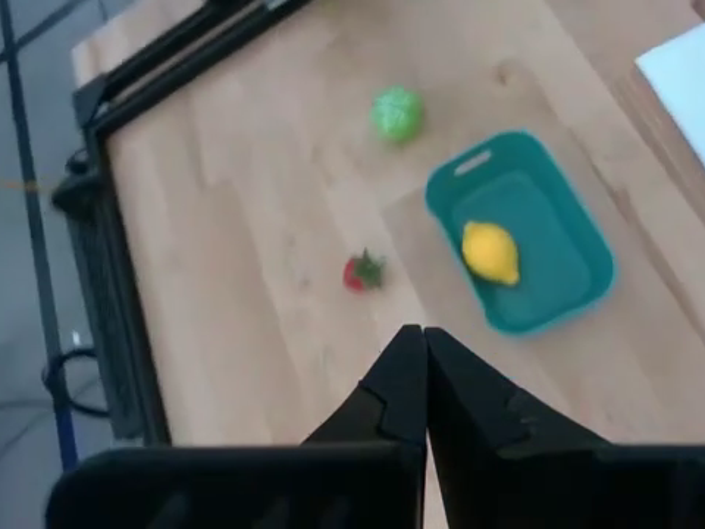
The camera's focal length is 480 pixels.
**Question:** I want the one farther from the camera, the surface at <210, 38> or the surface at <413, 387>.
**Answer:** the surface at <210, 38>

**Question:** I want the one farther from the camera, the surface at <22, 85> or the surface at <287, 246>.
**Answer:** the surface at <22, 85>

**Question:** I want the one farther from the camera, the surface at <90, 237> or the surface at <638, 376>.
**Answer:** the surface at <90, 237>

